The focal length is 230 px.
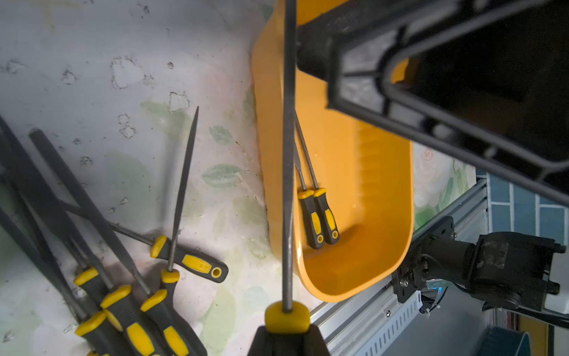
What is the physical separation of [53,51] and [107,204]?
0.091 metres

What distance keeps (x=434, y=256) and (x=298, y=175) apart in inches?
10.41

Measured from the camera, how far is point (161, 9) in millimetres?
177

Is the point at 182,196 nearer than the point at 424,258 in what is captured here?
Yes

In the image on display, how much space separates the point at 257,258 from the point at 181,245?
7.0 cm

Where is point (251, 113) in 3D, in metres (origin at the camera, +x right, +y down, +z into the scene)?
(-0.030, -0.054, 0.215)

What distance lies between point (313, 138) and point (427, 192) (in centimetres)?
26.4

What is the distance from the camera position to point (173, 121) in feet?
0.593

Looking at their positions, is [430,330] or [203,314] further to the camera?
[430,330]

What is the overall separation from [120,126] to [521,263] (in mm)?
425

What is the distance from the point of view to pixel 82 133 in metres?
0.153

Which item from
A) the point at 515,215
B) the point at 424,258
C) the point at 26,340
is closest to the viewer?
the point at 26,340

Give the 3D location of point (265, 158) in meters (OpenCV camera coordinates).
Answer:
(-0.017, -0.015, 0.209)

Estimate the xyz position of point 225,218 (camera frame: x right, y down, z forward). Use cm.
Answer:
(-5.2, 3.4, 20.3)

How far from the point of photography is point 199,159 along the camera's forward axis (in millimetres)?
191

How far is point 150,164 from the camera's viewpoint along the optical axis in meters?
0.173

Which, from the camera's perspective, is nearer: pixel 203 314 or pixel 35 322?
pixel 35 322

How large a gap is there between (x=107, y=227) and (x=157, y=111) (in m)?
0.082

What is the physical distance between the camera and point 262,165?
0.218m

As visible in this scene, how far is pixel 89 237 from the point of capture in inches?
6.10

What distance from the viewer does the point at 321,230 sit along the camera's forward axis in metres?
0.245

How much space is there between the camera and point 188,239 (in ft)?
0.613

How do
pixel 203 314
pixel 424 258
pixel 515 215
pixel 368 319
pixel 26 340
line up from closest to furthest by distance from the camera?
pixel 26 340 < pixel 203 314 < pixel 368 319 < pixel 424 258 < pixel 515 215
